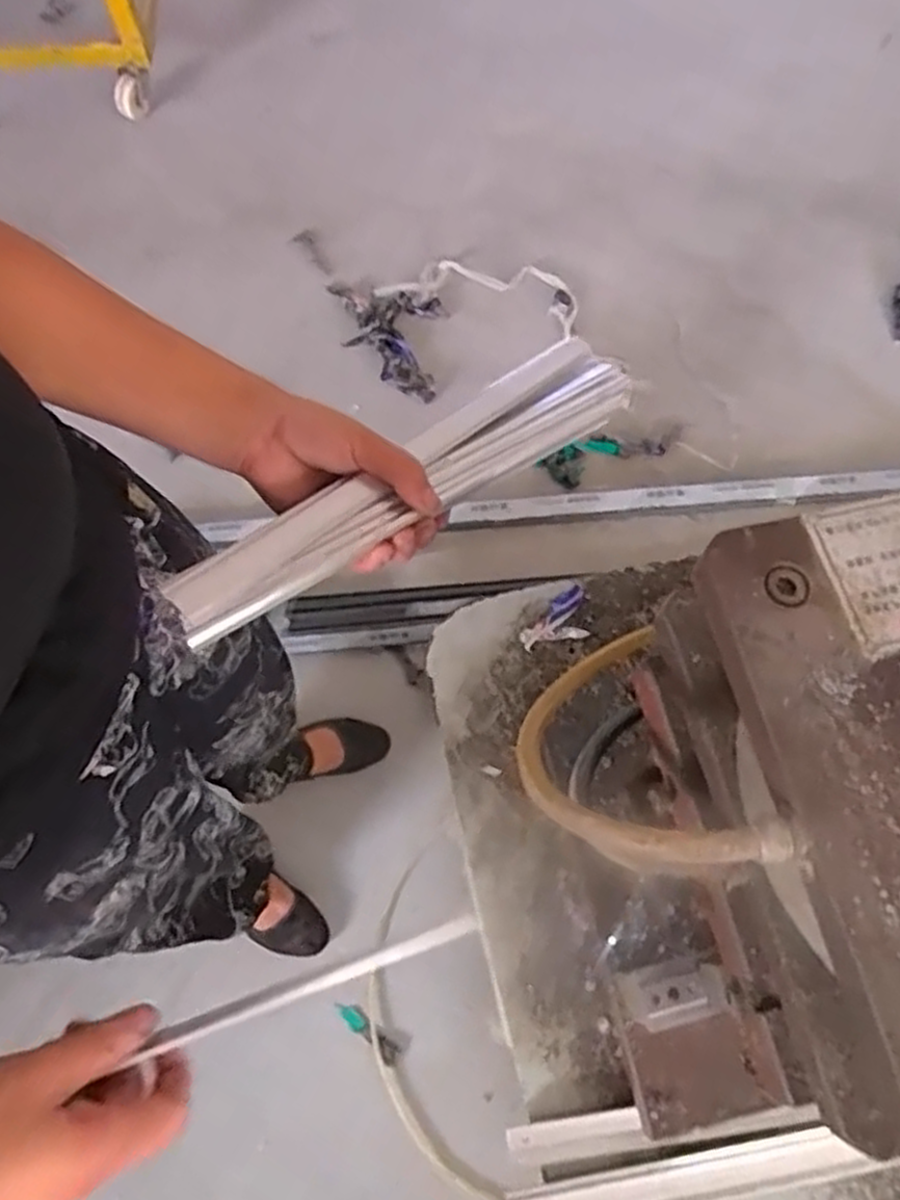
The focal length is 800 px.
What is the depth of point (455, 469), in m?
0.50
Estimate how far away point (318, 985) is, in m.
0.41
